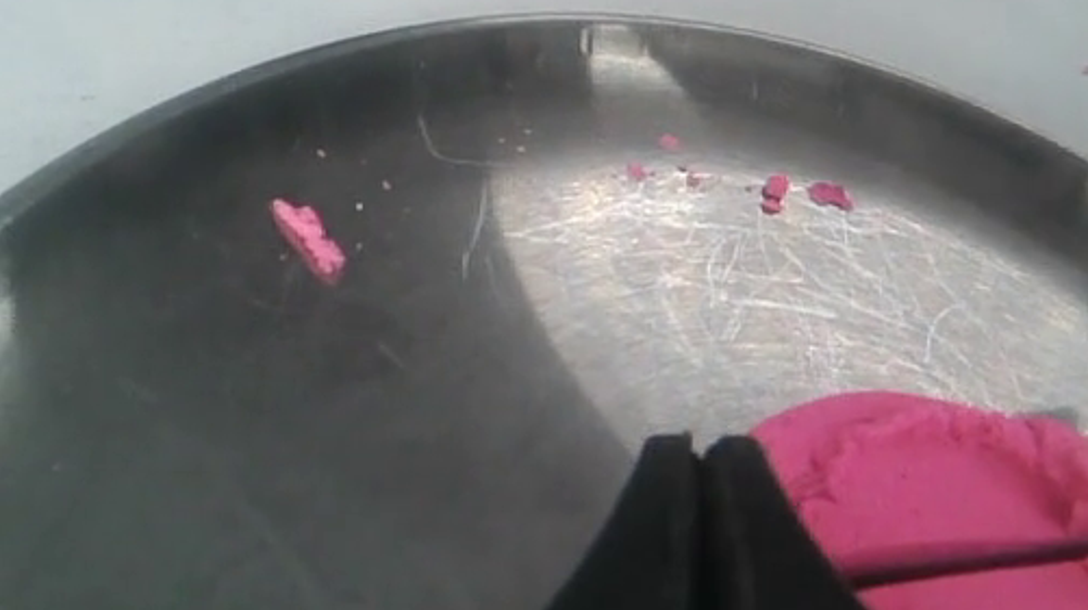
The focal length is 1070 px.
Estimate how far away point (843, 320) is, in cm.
19.9
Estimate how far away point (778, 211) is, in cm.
21.3
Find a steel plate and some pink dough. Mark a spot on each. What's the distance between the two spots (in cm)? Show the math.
Steel plate: at (289, 496), depth ~ 14.0 cm
Pink dough: at (298, 224), depth ~ 16.7 cm
Gap in the image plane ~ 3.7 cm
Depth gap = 16.7 - 14.0 = 2.7 cm
Straight-line distance = sqrt(gap in the image plane**2 + depth gap**2) = sqrt(3.7**2 + 2.7**2) = 4.6 cm
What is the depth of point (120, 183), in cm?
15.3
